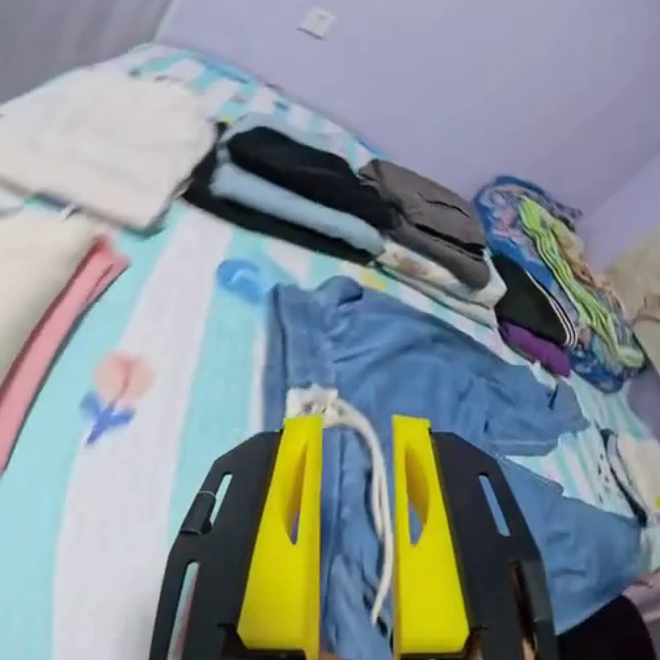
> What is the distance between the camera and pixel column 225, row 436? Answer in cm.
About 35.0 cm.
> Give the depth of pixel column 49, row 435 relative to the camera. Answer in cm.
25.5 cm or so.
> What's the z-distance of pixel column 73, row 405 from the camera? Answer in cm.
About 28.5 cm from the camera.
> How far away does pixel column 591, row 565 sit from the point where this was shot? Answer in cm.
Estimated at 51.9 cm.
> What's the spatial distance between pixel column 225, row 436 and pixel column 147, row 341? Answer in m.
0.137 m or so.
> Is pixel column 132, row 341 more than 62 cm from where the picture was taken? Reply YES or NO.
NO
